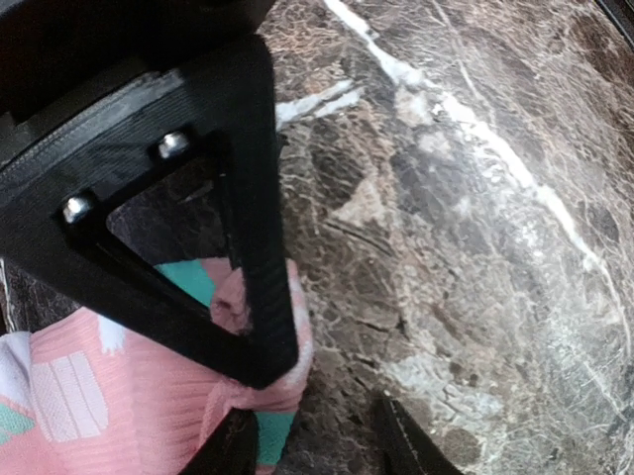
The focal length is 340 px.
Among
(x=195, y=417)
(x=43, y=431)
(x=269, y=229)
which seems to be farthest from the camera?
(x=43, y=431)

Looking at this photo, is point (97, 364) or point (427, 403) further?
point (97, 364)

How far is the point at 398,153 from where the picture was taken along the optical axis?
0.097 metres

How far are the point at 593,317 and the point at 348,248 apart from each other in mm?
83

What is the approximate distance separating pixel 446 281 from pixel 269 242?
53 mm

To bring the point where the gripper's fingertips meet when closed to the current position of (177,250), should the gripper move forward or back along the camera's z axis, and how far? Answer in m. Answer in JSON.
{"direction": "forward", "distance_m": 0.023}

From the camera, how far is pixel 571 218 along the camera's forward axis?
0.269 feet

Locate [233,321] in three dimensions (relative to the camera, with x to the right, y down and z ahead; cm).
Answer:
(-1.8, 2.0, 8.0)

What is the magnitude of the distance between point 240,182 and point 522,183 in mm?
80

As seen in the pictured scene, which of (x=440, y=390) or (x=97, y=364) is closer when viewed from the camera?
(x=440, y=390)

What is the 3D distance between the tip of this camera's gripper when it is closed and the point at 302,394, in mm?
11

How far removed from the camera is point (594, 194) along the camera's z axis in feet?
0.261

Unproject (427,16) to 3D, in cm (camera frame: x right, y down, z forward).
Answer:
(4.1, -7.6, 9.4)

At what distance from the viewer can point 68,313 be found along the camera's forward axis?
13.2 cm

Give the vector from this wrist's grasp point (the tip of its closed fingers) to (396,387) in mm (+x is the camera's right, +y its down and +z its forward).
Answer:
(24, -9, 2)

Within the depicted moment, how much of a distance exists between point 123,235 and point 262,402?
85 mm

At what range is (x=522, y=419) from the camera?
83mm

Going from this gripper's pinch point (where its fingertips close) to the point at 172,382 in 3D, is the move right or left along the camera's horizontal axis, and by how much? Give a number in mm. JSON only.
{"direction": "left", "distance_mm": 44}

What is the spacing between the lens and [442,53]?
0.306ft

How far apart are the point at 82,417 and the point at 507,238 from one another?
181 millimetres

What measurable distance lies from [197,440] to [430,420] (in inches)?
2.86

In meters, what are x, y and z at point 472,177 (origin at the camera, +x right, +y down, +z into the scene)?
(0.048, -0.018, 0.091)

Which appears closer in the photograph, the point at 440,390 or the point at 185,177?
the point at 440,390

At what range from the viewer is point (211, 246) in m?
0.111

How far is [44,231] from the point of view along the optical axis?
0.045 metres

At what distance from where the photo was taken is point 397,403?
8.5cm

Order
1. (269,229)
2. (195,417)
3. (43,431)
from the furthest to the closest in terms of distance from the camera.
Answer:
(43,431), (195,417), (269,229)
